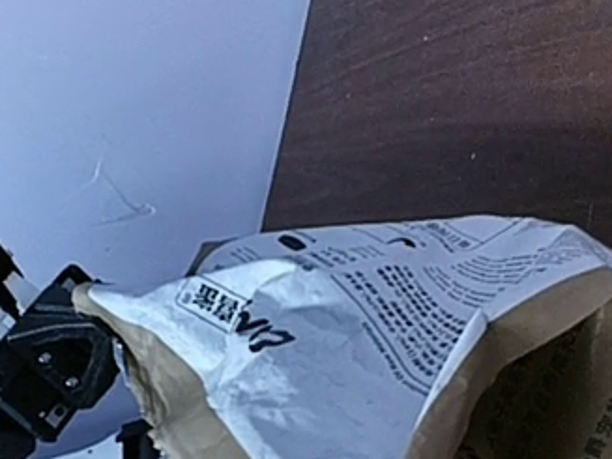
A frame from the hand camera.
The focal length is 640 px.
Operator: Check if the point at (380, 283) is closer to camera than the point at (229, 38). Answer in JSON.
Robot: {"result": true}
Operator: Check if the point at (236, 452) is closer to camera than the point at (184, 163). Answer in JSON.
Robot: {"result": true}
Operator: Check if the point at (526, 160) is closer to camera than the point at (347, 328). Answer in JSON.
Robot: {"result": false}
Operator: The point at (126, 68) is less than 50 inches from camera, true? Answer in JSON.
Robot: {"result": true}
